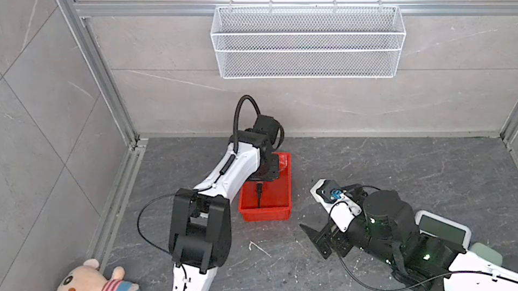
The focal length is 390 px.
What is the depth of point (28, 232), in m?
0.817
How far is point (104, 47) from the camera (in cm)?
103.7
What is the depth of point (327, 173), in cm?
114.3
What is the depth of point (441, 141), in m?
1.230
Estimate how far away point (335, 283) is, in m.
0.929
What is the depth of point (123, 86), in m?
1.131
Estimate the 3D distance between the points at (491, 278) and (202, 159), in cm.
87.4
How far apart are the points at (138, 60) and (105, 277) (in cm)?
56.3
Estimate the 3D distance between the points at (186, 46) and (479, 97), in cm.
84.7
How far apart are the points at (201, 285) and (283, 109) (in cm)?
65.5
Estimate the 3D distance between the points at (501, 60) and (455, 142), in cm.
27.3
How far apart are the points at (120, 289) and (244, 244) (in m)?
0.293
